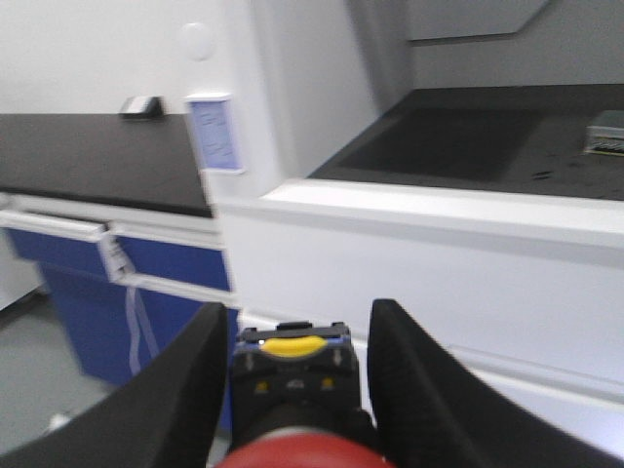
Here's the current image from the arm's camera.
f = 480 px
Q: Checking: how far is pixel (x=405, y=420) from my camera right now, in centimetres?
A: Around 9.0 cm.
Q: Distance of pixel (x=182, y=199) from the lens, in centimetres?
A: 101.0 cm.
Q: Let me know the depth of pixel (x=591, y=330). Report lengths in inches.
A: Looks like 22.4 in.
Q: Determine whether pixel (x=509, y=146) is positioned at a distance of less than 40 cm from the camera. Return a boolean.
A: false
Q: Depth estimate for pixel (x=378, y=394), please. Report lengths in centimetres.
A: It's roughly 10.9 cm from the lens.
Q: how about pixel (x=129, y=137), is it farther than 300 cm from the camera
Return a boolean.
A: false
